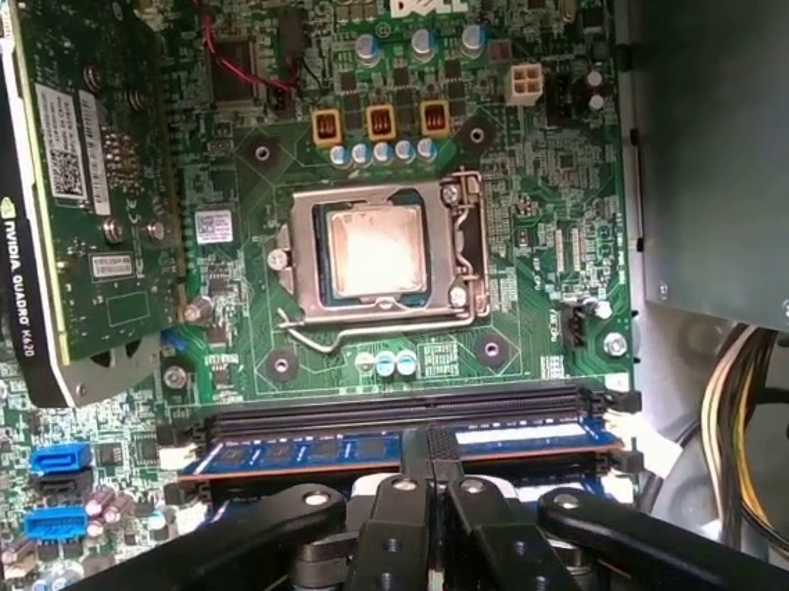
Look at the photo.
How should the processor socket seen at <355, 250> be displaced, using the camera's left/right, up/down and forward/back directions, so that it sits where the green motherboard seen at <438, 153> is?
right by 2.9 centimetres; up by 3.4 centimetres; forward by 0.1 centimetres
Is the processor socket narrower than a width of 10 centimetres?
yes
